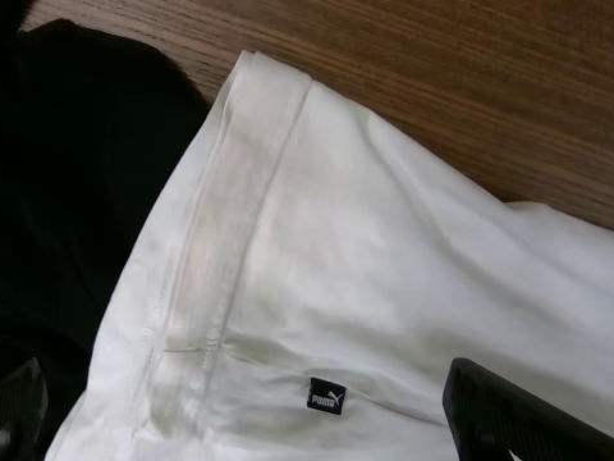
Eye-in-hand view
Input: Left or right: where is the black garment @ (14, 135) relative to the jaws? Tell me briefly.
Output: Confirmed: left.
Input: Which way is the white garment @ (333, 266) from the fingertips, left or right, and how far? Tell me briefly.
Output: Just about 0.04m to the right.
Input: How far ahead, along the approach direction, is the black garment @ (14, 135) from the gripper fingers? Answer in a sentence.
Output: I'd say 0.09m.
